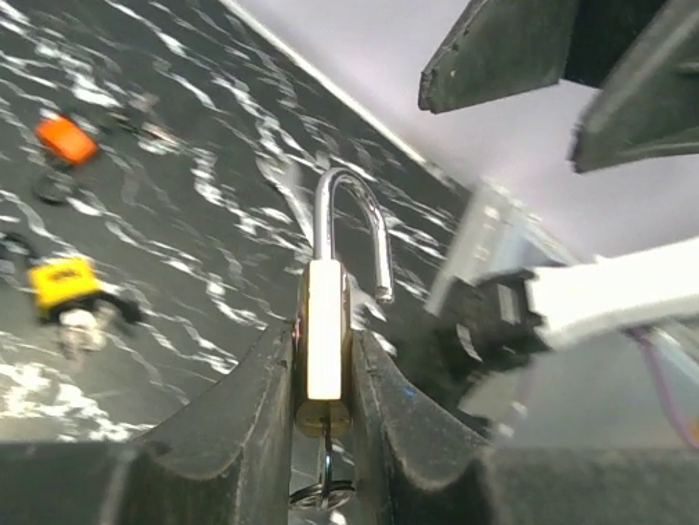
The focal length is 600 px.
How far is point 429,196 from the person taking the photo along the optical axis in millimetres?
780

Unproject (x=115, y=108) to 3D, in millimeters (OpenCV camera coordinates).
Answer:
(-236, -155, 595)

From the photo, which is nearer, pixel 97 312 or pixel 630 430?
pixel 97 312

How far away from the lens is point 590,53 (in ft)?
0.728

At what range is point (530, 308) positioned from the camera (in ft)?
1.800

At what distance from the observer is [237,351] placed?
21.68 inches

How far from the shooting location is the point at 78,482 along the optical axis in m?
0.031

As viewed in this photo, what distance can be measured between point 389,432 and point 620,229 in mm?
839

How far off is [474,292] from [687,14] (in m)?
0.456

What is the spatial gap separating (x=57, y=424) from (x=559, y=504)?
1.614ft

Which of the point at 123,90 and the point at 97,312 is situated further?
the point at 123,90

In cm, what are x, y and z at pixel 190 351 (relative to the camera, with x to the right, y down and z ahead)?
(-14.2, 7.9, 52.8)

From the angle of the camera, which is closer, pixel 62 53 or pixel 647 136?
pixel 647 136

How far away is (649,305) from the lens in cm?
50.2

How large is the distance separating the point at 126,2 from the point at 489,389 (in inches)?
23.56

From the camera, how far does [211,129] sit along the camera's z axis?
25.48 inches

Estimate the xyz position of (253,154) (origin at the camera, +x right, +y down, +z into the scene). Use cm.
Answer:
(-10.6, -11.9, 66.2)

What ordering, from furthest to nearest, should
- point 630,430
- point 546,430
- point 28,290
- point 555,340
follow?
point 630,430 → point 546,430 → point 555,340 → point 28,290

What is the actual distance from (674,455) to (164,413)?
50.4 centimetres

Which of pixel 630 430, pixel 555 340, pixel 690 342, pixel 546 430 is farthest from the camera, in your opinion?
pixel 690 342

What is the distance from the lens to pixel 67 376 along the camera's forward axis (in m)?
0.467

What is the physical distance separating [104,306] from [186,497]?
0.503m

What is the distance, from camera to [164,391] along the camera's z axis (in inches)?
19.74
